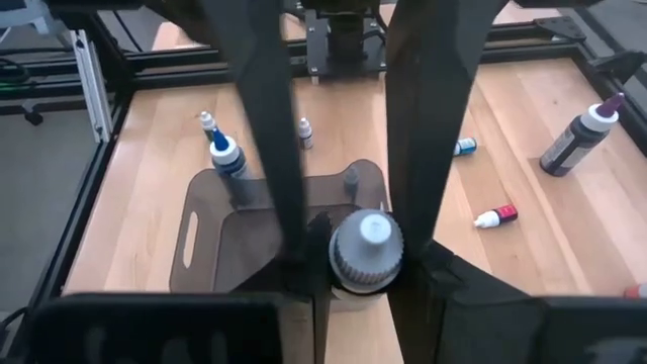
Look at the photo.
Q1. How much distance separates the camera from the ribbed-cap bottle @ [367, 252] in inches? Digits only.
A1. 2.8

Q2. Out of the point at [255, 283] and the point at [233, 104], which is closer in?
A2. point at [255, 283]

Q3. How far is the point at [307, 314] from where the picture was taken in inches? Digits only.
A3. 2.4

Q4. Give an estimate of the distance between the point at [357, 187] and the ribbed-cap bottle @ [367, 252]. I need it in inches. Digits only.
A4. 11.6

